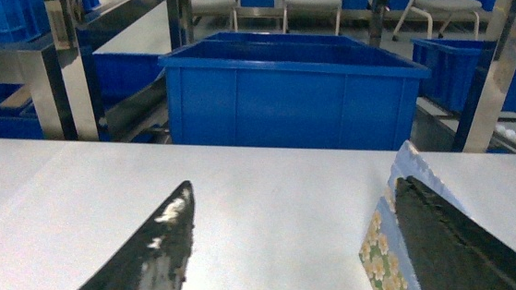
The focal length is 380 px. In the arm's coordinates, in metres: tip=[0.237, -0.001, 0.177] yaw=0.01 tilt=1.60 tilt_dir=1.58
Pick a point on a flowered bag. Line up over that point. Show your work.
Flowered bag: at (388, 279)
Where the gripper would land: below the picture
Error right in the picture ≈ 0.109 m
Error up in the picture ≈ 0.152 m
Picture right, in the arm's axes = (cos(yaw), sin(yaw)) = (cos(0.01), sin(0.01)) = (1.000, 0.010)
Picture up, in the arm's axes = (-sin(yaw), cos(yaw)) = (-0.010, 1.000)
Move = error right × picture right + error up × picture up = 0.109 × (1.000, 0.010) + 0.152 × (-0.010, 1.000) = (0.107, 0.153) m
New position = tip + move = (0.237, -0.001) + (0.107, 0.153) = (0.344, 0.152) m
Length of the move = √(0.107² + 0.153²) = 0.187 m
Lined up before moving (within 0.02 m)? 0.187 ≥ 0.02, so no
